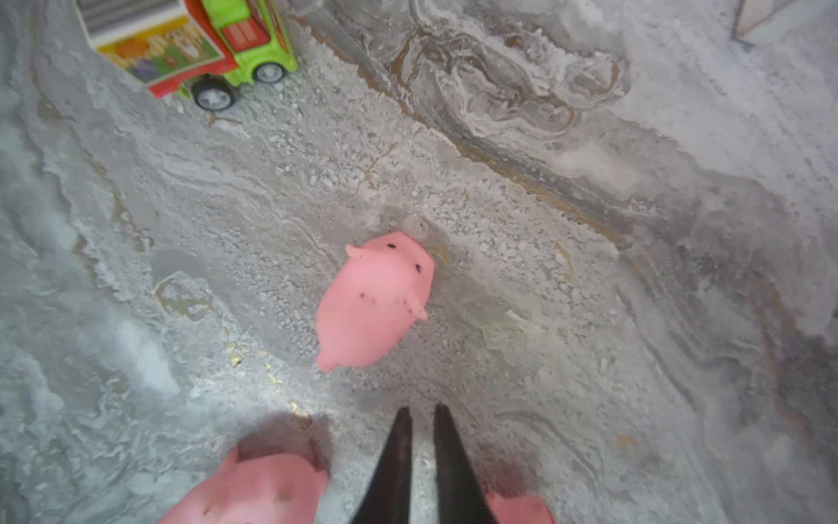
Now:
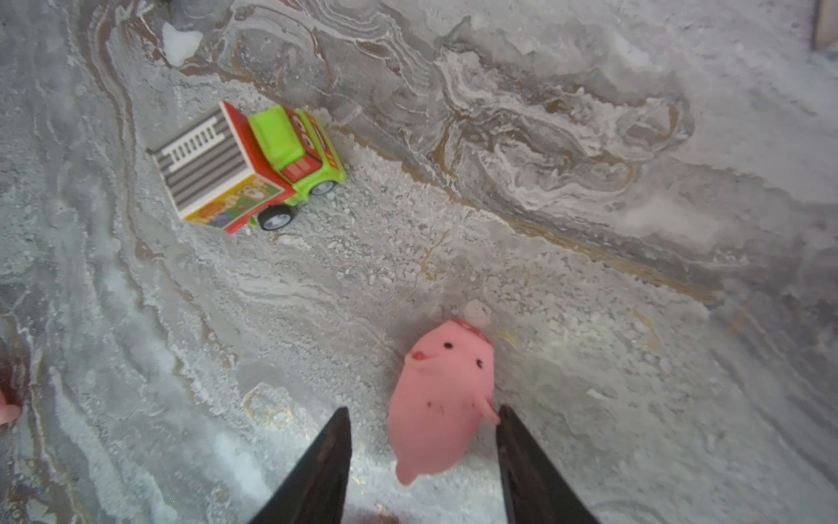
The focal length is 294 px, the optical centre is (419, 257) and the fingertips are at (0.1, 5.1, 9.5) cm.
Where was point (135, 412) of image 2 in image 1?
[20, 290]
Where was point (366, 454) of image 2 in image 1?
[286, 353]
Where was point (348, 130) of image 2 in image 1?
[305, 22]
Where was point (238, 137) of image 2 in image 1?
out of view
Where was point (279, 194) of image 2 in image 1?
[218, 60]
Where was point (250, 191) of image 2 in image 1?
[181, 40]
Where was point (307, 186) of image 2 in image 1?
[251, 61]
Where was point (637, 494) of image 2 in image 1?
[536, 407]
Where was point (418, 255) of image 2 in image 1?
[363, 162]
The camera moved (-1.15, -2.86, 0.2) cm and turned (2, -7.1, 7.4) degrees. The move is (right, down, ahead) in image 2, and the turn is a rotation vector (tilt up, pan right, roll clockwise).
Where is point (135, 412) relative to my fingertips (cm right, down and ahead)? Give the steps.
In image 1: (20, 290)
Lens distortion: small, but non-square pixels can throw off triangulation
Estimated depth ≈ 12.9 cm
Right of the camera ≈ -12.5 cm
Down from the camera ≈ 6.4 cm
From the fingertips = (right, down, depth) − fingertips = (-12.5, 6.4, 12.9) − (0.1, 5.1, 9.5) = (-12.6, 1.3, 3.4) cm
Between the fingers? no
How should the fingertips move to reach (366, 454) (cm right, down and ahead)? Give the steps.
In image 1: (286, 353)
Lens distortion: small, but non-square pixels can throw off triangulation
Estimated depth ≈ 11.9 cm
Right of the camera ≈ -2.1 cm
Down from the camera ≈ 7.4 cm
From the fingertips = (right, down, depth) − fingertips = (-2.1, 7.4, 11.9) − (0.1, 5.1, 9.5) = (-2.2, 2.3, 2.4) cm
Between the fingers? no
